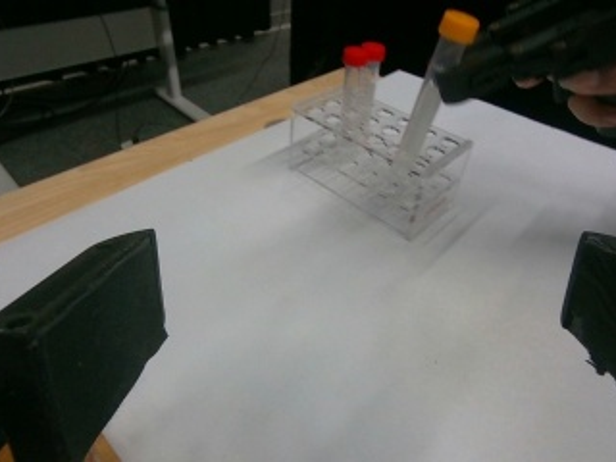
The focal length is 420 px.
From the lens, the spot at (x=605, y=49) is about 21.9 centimeters away.
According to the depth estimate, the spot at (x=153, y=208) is 38.9 centimeters from the camera.
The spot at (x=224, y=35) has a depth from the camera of 241.1 centimeters.
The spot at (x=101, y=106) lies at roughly 182.8 centimeters from the camera.
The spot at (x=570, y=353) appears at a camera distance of 29.1 centimeters.
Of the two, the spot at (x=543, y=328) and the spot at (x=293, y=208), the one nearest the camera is the spot at (x=543, y=328).
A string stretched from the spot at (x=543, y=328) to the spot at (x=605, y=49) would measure 19.4 centimeters.
